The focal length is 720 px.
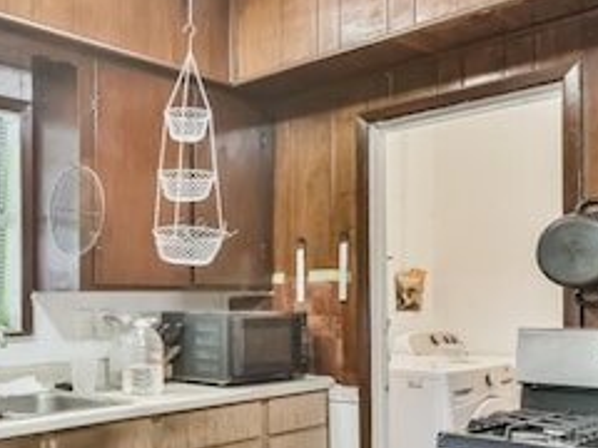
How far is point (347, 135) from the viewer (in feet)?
11.0

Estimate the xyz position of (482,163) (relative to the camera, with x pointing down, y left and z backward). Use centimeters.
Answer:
(-33, -100, -464)

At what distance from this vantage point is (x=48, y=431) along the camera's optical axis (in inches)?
80.5

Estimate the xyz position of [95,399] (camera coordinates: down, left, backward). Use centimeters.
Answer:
(65, 75, -254)

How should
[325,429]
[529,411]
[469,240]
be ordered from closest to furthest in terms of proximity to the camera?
[529,411]
[325,429]
[469,240]

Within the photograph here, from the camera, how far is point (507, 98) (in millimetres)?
2987

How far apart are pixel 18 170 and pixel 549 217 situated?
3.05m

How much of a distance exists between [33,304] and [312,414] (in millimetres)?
1301

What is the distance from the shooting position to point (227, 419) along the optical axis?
2739 millimetres

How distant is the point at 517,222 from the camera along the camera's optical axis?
14.8ft

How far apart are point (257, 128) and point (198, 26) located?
23.8 inches

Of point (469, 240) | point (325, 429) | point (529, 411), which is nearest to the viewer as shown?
point (529, 411)

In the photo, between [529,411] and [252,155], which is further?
[252,155]

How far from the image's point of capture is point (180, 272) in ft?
9.91

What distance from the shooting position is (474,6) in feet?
8.70

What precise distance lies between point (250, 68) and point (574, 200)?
53.4 inches

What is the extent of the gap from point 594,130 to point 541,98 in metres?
0.26

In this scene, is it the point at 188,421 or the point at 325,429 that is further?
the point at 325,429

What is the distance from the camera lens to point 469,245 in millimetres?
4642

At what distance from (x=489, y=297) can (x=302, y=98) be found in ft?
5.88

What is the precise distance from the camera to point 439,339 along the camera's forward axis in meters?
4.16

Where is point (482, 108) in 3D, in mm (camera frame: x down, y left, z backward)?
(-423, -653, -3061)
